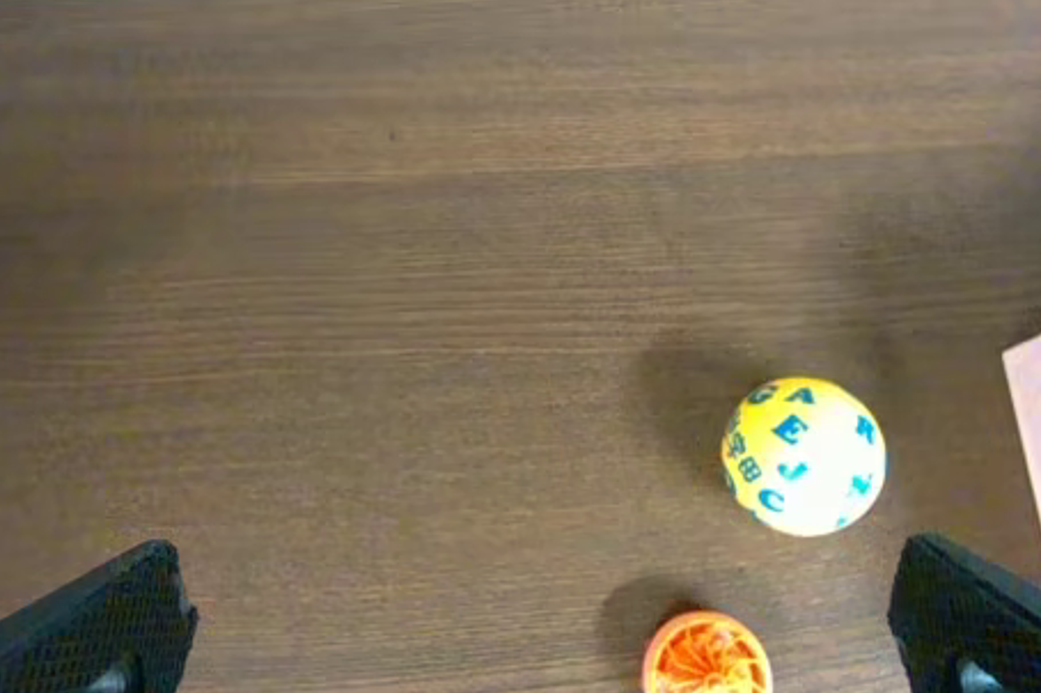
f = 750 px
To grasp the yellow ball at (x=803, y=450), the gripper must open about 64 mm.
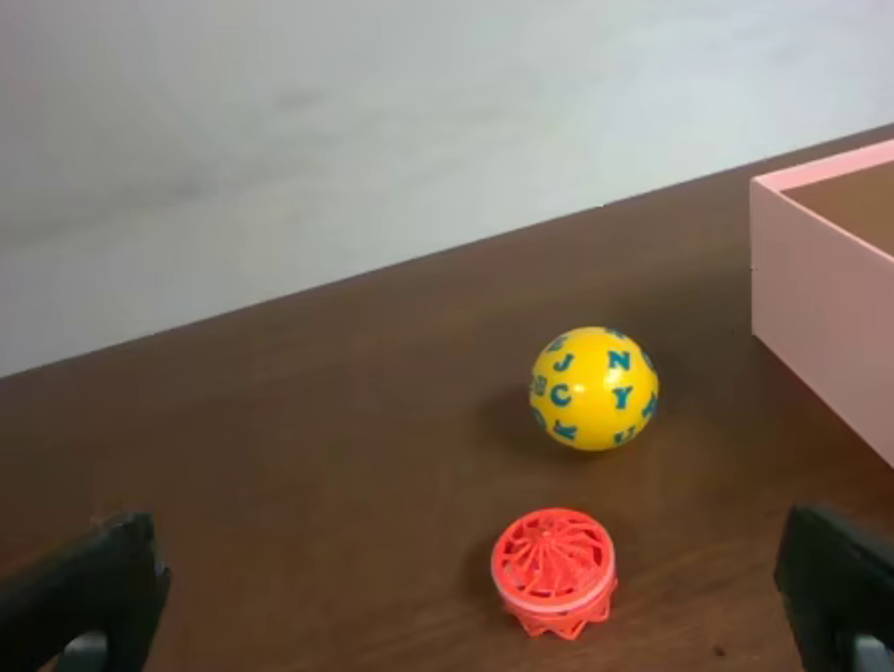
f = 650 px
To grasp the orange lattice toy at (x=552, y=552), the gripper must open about 51 mm.
